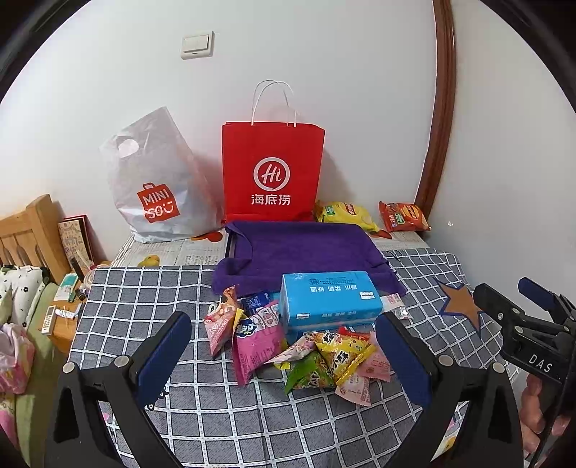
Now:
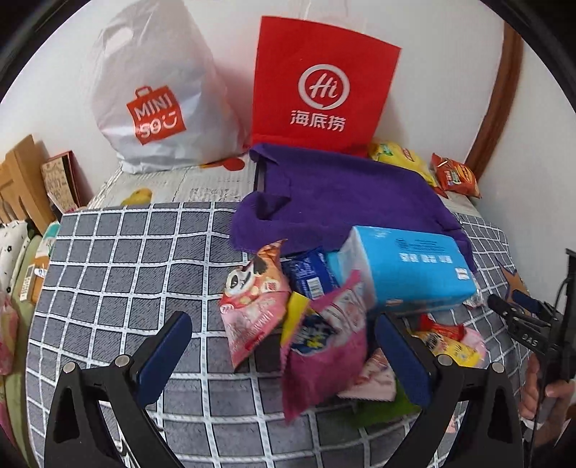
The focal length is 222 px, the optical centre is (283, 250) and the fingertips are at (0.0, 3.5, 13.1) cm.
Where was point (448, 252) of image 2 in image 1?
[355, 282]
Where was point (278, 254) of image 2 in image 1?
[234, 292]
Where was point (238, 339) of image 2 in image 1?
[213, 337]
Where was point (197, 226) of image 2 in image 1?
[191, 280]
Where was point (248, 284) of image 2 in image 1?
[218, 308]
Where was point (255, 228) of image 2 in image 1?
[226, 281]
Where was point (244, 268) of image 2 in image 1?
[218, 302]
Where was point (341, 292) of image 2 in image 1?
[263, 308]
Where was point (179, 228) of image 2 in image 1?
[180, 282]
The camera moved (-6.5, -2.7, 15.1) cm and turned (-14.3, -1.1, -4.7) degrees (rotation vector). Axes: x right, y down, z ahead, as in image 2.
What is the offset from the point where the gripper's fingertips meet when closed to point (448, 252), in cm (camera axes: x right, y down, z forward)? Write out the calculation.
Same point in image 1: (355, 282)
Lens distortion: too large to triangulate
Depth by eye ≈ 20.6 cm
Right of the camera ≈ 19.1 cm
Down from the camera ≈ 0.3 cm
Offset = (right, down, depth) - fingertips = (19.1, 0.3, 20.6) - (0.0, 3.5, 13.1) = (19.1, -3.2, 7.5) cm
Is that point where the fingertips would close? no
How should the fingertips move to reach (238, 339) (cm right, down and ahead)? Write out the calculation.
Same point in image 1: (213, 337)
Lens distortion: too large to triangulate
Depth by eye ≈ 15.4 cm
Right of the camera ≈ -3.4 cm
Down from the camera ≈ 6.7 cm
Offset = (right, down, depth) - fingertips = (-3.4, 6.7, 15.4) - (0.0, 3.5, 13.1) = (-3.4, 3.2, 2.3) cm
Is that point where the fingertips would close? no
